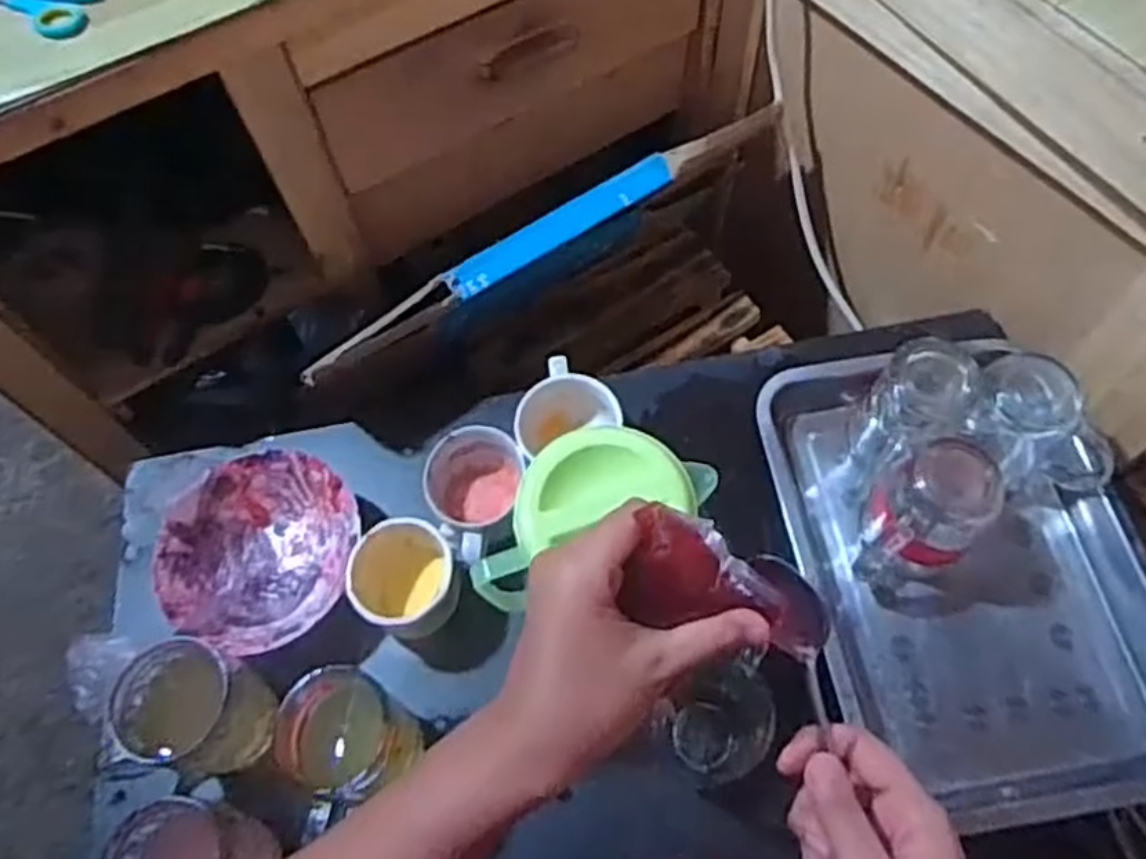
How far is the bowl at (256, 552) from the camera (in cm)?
70.7
